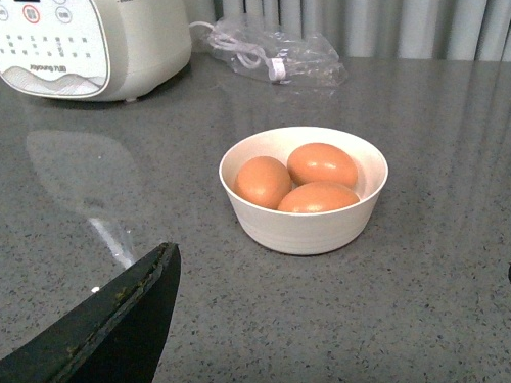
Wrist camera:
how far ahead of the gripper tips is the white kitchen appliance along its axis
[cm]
36.8 centimeters

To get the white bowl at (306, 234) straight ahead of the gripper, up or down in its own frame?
down

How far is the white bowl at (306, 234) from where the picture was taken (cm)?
25.8 centimeters

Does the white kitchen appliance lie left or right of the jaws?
left

